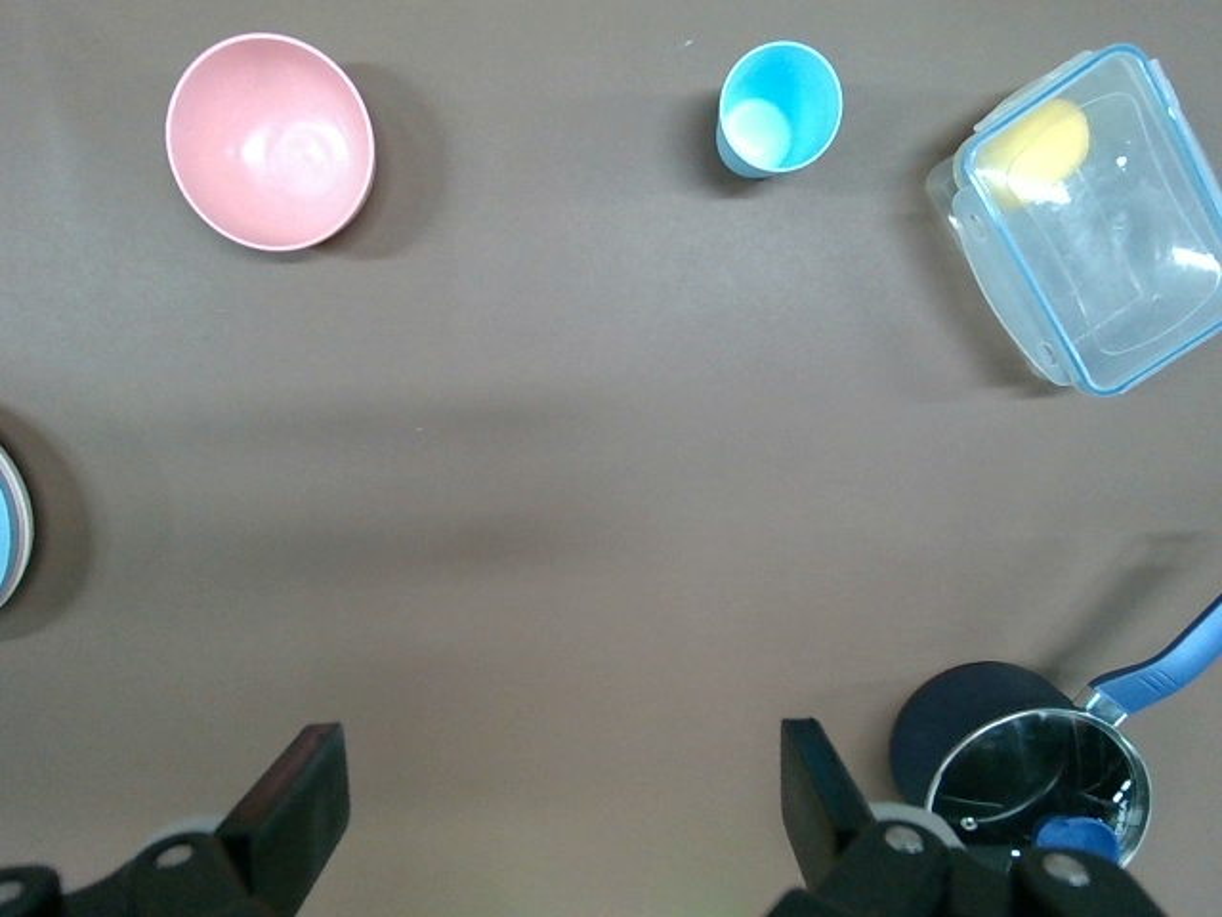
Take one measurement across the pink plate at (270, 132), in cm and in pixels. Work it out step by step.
Physical size ≈ 13.4 cm
Edge pixels: (167, 141), (373, 141)
Apparent size = 373 − 167 = 206 px
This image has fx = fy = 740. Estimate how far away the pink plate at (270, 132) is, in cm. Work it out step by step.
Depth = focal length × physical size ÷ apparent size = 740 × 13.4 ÷ 206 = 48.1 cm
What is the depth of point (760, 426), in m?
0.577
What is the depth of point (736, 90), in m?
0.508
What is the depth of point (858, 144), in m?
0.540
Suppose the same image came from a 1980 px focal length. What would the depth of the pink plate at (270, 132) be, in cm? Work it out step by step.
Depth = focal length × physical size ÷ apparent size = 1980 × 13.4 ÷ 206 = 128.8 cm
